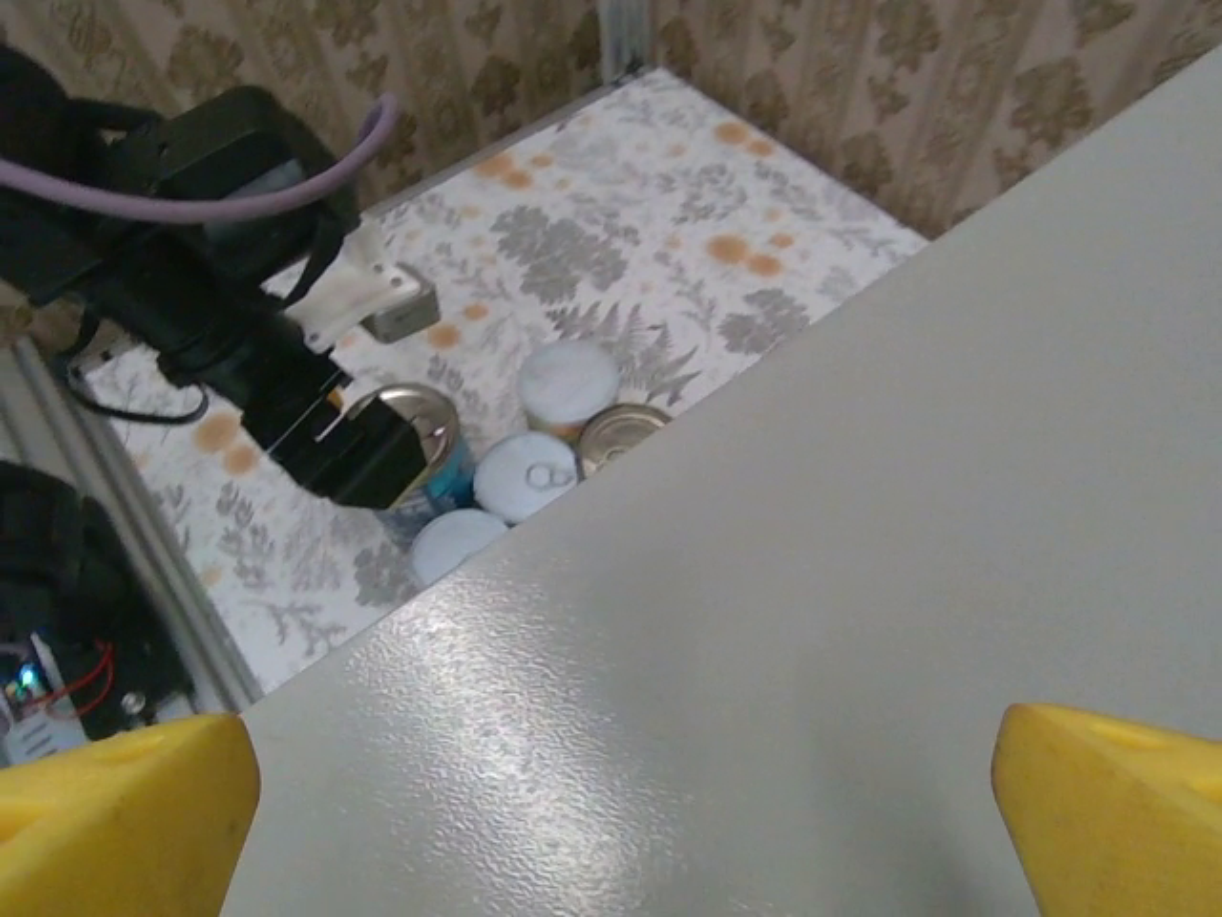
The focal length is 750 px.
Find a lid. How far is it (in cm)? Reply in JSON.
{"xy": [527, 469], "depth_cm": 54.0}
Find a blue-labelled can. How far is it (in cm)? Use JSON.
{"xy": [443, 488], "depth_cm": 50.5}
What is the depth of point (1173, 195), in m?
0.25
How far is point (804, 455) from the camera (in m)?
0.20
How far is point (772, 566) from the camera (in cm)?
18.7
